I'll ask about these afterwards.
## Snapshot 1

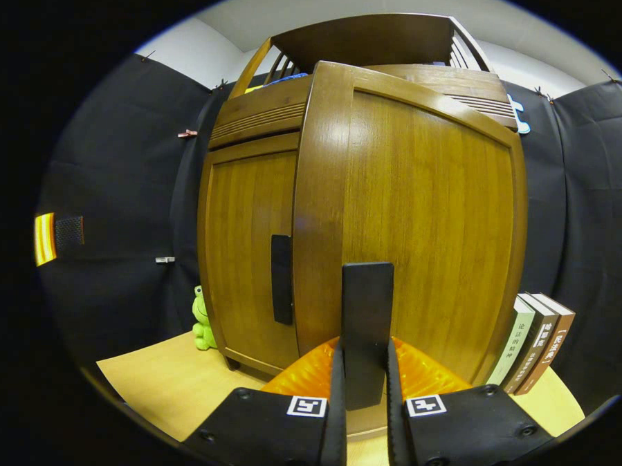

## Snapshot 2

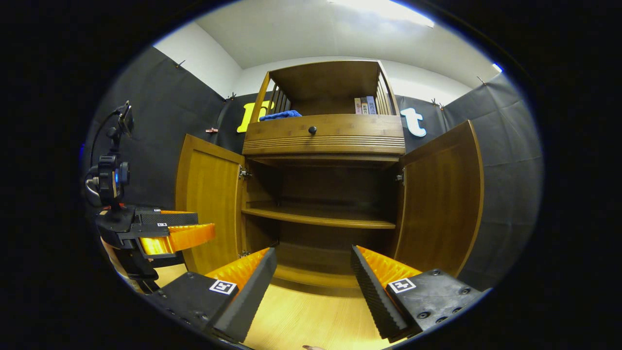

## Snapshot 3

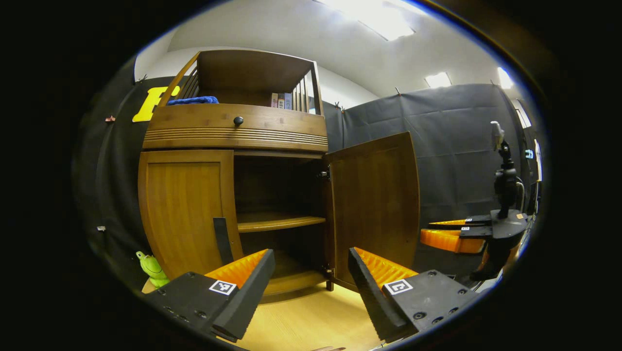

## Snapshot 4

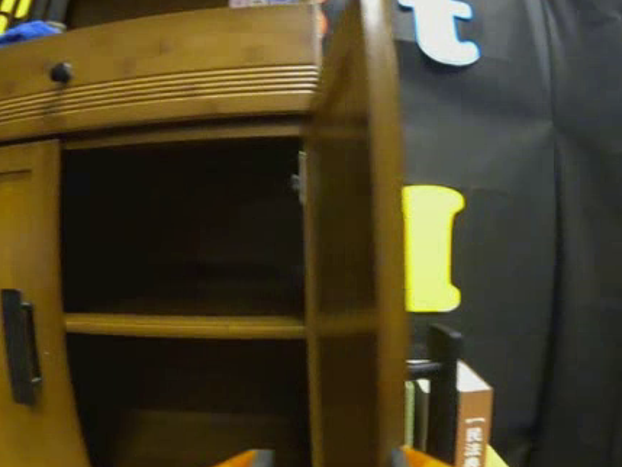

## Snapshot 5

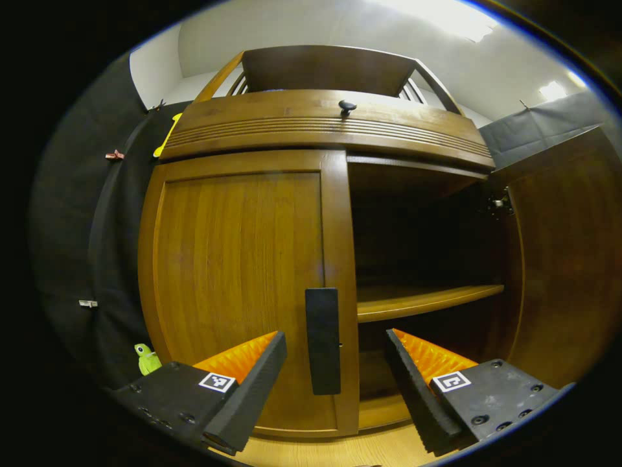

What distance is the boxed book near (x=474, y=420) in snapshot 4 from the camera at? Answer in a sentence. It's about 47.2 centimetres away.
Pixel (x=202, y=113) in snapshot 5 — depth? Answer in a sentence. Pixel (x=202, y=113) in snapshot 5 sits about 26.3 centimetres away.
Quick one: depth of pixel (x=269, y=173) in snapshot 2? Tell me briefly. Maybe 72.9 centimetres.
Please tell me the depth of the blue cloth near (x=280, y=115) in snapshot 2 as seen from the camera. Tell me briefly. Roughly 57.7 centimetres.
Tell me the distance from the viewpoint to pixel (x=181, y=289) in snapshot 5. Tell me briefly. Around 20.8 centimetres.
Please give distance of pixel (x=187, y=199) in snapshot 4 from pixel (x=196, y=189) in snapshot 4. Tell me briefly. About 2.6 centimetres.
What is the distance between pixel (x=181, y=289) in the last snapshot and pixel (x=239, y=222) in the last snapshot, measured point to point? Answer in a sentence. That's roughly 11.9 centimetres.
